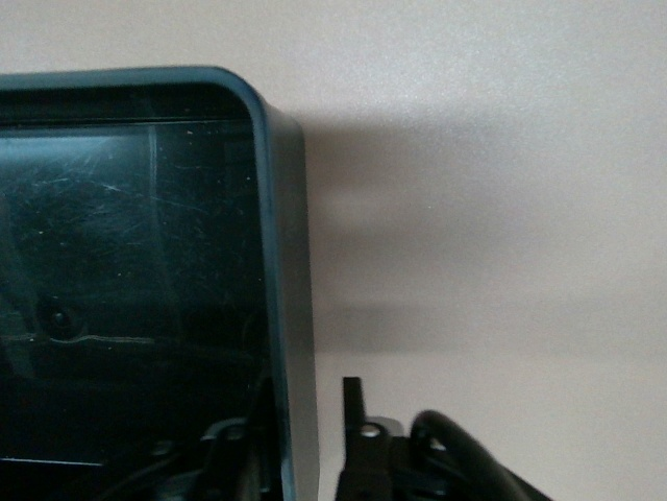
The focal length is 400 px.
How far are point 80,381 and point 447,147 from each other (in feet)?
0.781

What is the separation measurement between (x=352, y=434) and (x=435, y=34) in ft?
0.541

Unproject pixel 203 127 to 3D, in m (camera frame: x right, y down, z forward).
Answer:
(-0.061, -0.057, 0.184)

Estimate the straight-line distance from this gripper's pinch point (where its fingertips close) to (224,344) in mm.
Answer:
72

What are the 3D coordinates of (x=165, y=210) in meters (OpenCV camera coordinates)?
(-0.084, -0.021, 0.198)

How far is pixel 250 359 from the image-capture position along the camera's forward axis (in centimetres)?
21.8

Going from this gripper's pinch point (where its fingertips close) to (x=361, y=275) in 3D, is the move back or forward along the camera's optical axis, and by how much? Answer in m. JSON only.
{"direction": "forward", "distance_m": 0.050}

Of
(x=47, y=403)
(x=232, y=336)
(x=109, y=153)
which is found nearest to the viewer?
(x=109, y=153)

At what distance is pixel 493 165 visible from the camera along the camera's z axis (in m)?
0.190

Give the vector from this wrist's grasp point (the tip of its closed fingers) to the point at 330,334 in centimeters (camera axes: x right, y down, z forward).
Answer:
(0.8, -1.4, 6.2)

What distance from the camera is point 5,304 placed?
0.222 metres

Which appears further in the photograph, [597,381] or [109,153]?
[597,381]

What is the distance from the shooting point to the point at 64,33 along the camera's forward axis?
0.628ft

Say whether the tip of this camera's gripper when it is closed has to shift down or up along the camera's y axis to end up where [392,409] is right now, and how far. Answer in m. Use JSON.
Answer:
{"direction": "down", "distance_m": 0.033}

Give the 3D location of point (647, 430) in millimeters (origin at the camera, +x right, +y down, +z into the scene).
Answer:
(175, 100, 224)

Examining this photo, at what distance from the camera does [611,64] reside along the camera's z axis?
0.567 ft

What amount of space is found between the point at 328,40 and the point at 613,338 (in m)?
0.207

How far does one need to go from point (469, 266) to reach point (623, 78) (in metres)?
0.106

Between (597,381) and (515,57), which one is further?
(597,381)

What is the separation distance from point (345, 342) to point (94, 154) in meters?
0.159

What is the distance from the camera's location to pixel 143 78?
9.7 cm

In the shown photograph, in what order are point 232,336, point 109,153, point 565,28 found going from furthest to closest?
point 232,336 > point 109,153 > point 565,28

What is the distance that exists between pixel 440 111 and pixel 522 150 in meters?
0.043

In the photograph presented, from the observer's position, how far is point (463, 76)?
0.181 meters

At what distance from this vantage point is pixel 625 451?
23.0 cm

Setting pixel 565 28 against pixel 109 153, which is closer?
pixel 565 28

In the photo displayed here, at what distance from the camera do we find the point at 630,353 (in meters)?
0.212
